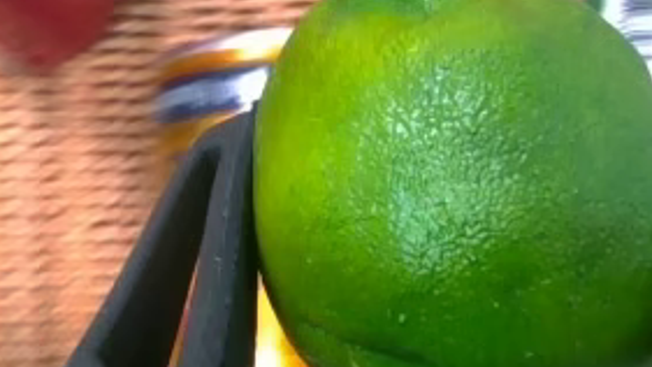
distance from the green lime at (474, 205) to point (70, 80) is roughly 17.7 centimeters
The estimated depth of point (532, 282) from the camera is 8.8 centimeters.
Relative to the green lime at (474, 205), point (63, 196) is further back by 14.2 centimeters.
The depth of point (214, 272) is 9.9 centimeters.
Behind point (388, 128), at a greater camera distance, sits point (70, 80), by 14.2 centimeters.
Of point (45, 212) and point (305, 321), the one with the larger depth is point (45, 212).
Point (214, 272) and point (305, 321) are 1.3 centimeters apart.
